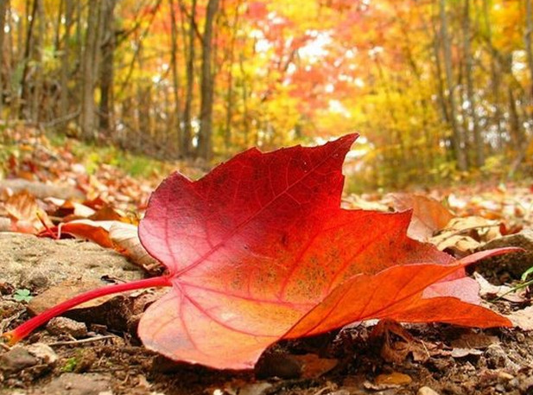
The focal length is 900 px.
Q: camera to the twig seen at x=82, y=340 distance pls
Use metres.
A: 0.235 metres.
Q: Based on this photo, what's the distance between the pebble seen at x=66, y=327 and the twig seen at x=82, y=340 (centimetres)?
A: 0.8 centimetres.
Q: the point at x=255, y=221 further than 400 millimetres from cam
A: No.
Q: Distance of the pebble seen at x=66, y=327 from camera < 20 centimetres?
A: No.
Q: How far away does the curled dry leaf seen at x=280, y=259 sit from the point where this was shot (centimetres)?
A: 23.2 centimetres.
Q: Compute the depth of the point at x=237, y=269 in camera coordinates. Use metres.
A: 0.230 metres.
